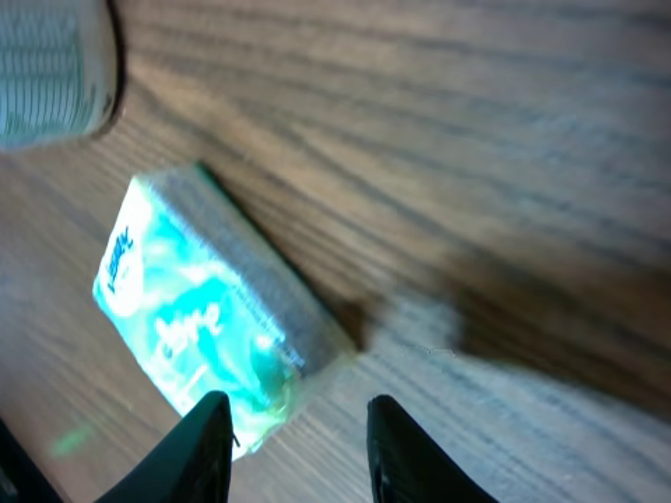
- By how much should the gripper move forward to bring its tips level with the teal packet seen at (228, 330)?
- About 1.0 in.
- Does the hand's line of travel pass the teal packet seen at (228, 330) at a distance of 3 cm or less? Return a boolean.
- True
